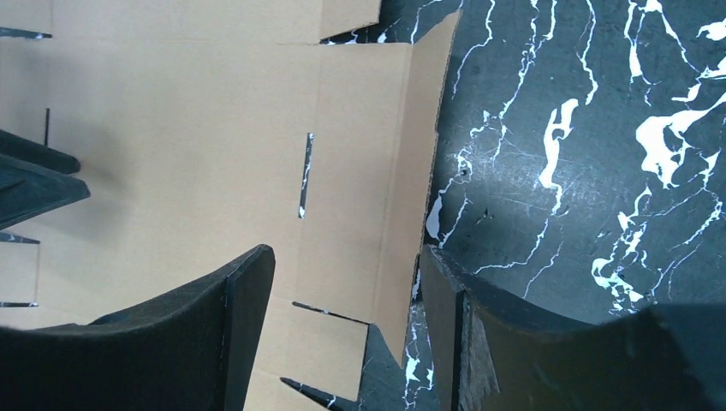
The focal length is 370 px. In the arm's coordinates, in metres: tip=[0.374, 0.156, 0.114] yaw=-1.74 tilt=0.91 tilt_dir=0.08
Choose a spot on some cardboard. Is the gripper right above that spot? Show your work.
Cardboard: at (195, 86)
Where the gripper would land: (395, 235)
Error right in the picture ≈ -0.152 m
Error up in the picture ≈ 0.112 m
Picture right, in the arm's axes = (cos(yaw), sin(yaw)) = (cos(-1.74), sin(-1.74)) = (-0.168, -0.986)
Picture up, in the arm's axes = (-sin(yaw), cos(yaw)) = (0.986, -0.168)
Move = error right × picture right + error up × picture up = -0.152 × (-0.168, -0.986) + 0.112 × (0.986, -0.168) = (0.136, 0.131) m
Goal = tip + move = (0.374, 0.156) + (0.136, 0.131) = (0.510, 0.287) m
Length of the move = √(0.136² + 0.131²) = 0.189 m
Lined up (within 0.02 m)? 0.189 ≥ 0.02, so no
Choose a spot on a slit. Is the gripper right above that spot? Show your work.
Slit: at (311, 136)
Where the gripper would land: (395, 235)
Error right in the picture ≈ -0.058 m
Error up in the picture ≈ 0.067 m
Picture right, in the arm's axes = (cos(yaw), sin(yaw)) = (cos(-1.74), sin(-1.74)) = (-0.168, -0.986)
Picture up, in the arm's axes = (-sin(yaw), cos(yaw)) = (0.986, -0.168)
Move = error right × picture right + error up × picture up = -0.058 × (-0.168, -0.986) + 0.067 × (0.986, -0.168) = (0.076, 0.046) m
Goal = tip + move = (0.374, 0.156) + (0.076, 0.046) = (0.450, 0.202) m
Length of the move = √(0.076² + 0.046²) = 0.089 m
Lined up (within 0.02 m)? 0.089 ≥ 0.02, so no
